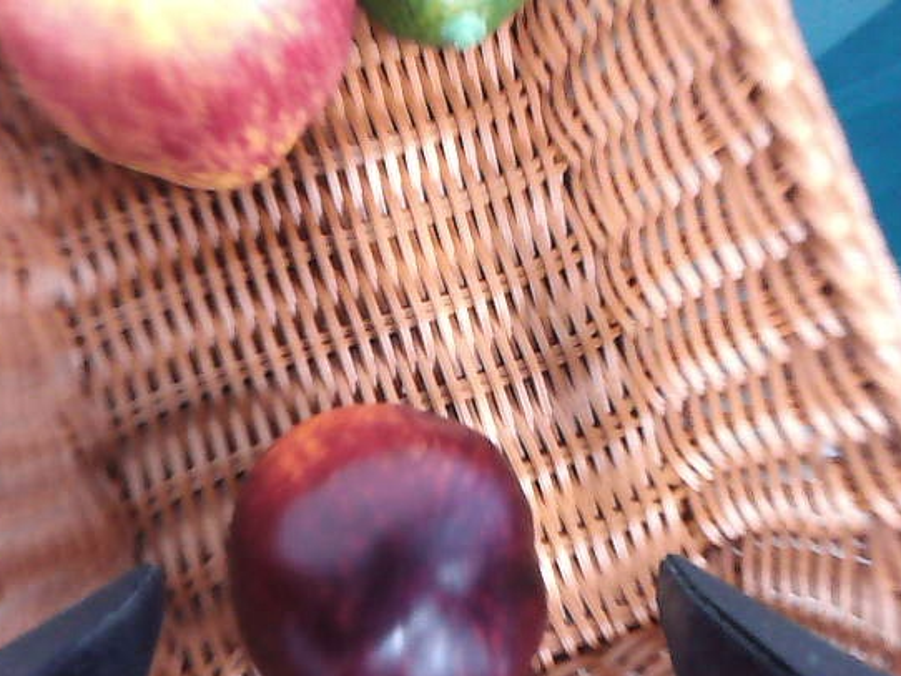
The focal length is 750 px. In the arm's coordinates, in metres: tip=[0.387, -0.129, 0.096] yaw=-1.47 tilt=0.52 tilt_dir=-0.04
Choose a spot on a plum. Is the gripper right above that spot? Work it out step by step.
Plum: pixel (388, 570)
Where the gripper would land: (418, 580)
Offset right in the image ≈ -0.005 m
Offset up in the image ≈ 0.002 m
Image right, in the arm's axes = (cos(yaw), sin(yaw)) = (cos(-1.47), sin(-1.47)) = (0.101, -0.995)
Image up, in the arm's axes = (-sin(yaw), cos(yaw)) = (0.995, 0.101)
Move = offset right · image right + offset up · image up = -0.005 · (0.101, -0.995) + 0.002 · (0.995, 0.101) = (0.001, 0.005) m
Target = tip + move = (0.387, -0.129) + (0.001, 0.005) = (0.388, -0.124) m
Length of the move = √(0.001² + 0.005²) = 0.005 m
Lined up (within 0.02 m)? 0.005 < 0.02, so yes
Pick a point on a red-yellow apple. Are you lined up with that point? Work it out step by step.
Red-yellow apple: pixel (177, 75)
Where the gripper would land: (418, 580)
Offset right in the image ≈ -0.041 m
Offset up in the image ≈ 0.087 m
Image right, in the arm's axes = (cos(yaw), sin(yaw)) = (cos(-1.47), sin(-1.47)) = (0.101, -0.995)
Image up, in the arm's axes = (-sin(yaw), cos(yaw)) = (0.995, 0.101)
Move = offset right · image right + offset up · image up = -0.041 · (0.101, -0.995) + 0.087 · (0.995, 0.101) = (0.082, 0.050) m
Target = tip + move = (0.387, -0.129) + (0.082, 0.050) = (0.469, -0.079) m
Length of the move = √(0.082² + 0.050²) = 0.096 m
Lined up (within 0.02 m)? 0.096 ≥ 0.02, so no
